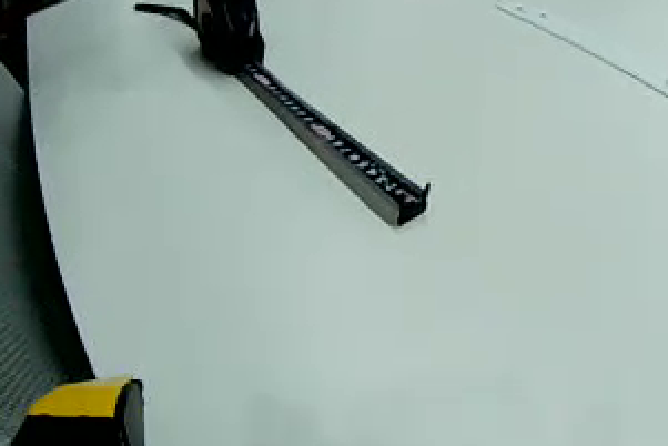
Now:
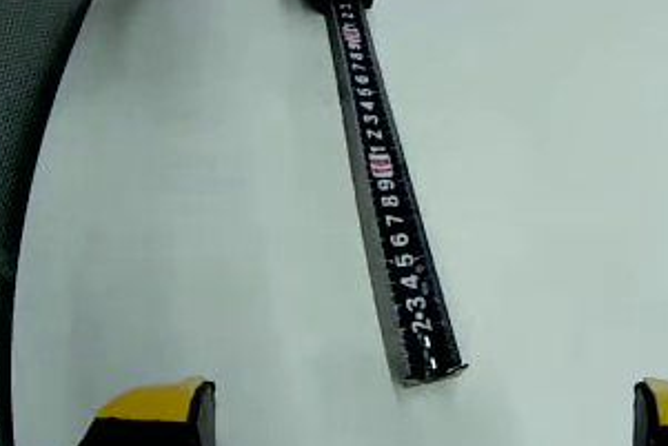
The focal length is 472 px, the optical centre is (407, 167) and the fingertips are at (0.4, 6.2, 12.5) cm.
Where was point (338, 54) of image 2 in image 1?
[261, 93]
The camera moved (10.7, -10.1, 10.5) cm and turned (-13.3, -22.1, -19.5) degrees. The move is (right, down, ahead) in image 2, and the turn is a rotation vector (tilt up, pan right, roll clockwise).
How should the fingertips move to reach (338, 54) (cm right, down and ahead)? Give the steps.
In image 1: (261, 93)
Lens distortion: small
Corrected for the turn = (261, 93) rotated by (13.3, 22.1, 19.5) degrees = (495, -37)
Parallax in x = 495 - 338 = 157 px
Pixels from centre = 495 - 407 = 88 px
Depth = (focal length * move right - pixels from centre * move ahead) / parallax = (472 * 10.7 - 88 * 10.5) / 157 = (5050.4 - 924) / 157 = 4126.4 / 157 = 26.3 cm
Right of the camera: about -4.0 cm
Down from the camera: about -6.5 cm
Offset = (right, down, depth) - fingertips = (-4.0, -6.5, 26.3) - (0.4, 6.2, 12.5) = (-4.4, -12.7, 13.8) cm
Between the fingers? no
